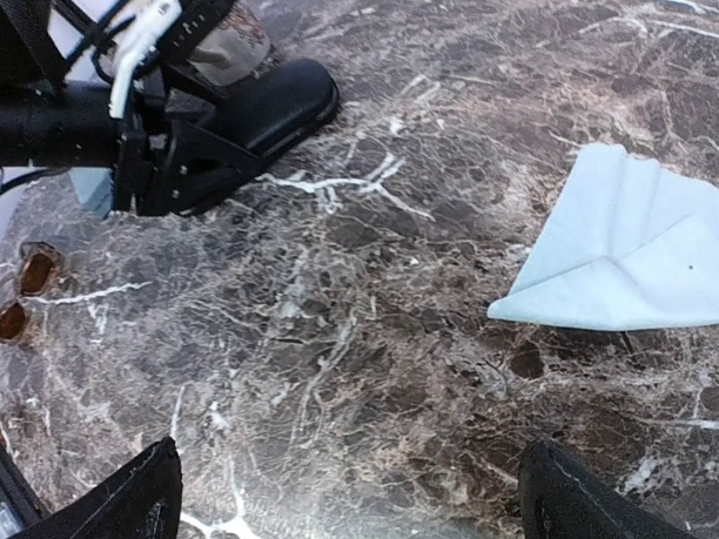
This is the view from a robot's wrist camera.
(1) The surface at 461,294 vs the surface at 286,126: is the first one nearer the camera?
[A] Yes
[B] No
Solution: [A] Yes
(2) The surface at 551,63 vs the surface at 188,15: is the first one nearer the camera?
[A] Yes
[B] No
Solution: [B] No
(3) camera to the surface at 309,429 distance pls
[A] 0.13m
[B] 0.20m
[C] 0.08m
Solution: [B] 0.20m
(4) Kindly provide the distance between the surface at 309,429 and the surface at 551,63.
[A] 0.58m
[B] 0.27m
Solution: [B] 0.27m
(5) What's the camera depth reading for the surface at 417,227?
[A] 0.11m
[B] 0.22m
Solution: [B] 0.22m
(6) How far does the surface at 217,428 sit from the surface at 461,294?
[A] 0.16m
[B] 0.09m
Solution: [A] 0.16m
(7) The surface at 188,15 to the surface at 286,126, how far?
[A] 0.11m
[B] 0.06m
[C] 0.03m
Solution: [A] 0.11m
